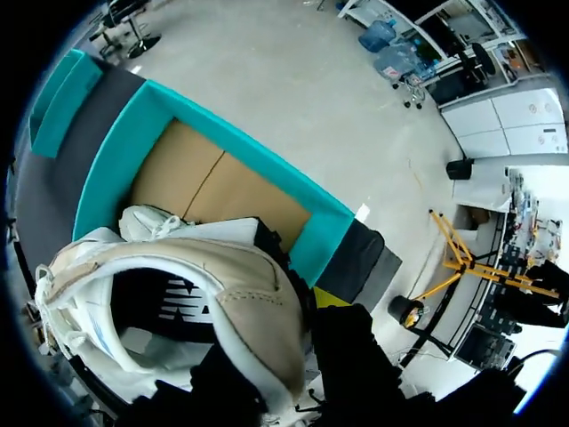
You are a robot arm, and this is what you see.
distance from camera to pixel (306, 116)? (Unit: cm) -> Close to 114.0cm.
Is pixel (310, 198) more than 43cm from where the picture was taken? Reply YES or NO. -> NO
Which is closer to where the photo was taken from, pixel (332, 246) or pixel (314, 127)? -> I'd say pixel (332, 246).
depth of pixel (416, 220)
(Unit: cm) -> It's 146.9cm away.
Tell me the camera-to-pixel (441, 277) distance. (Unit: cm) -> Somewhere near 169.4cm.
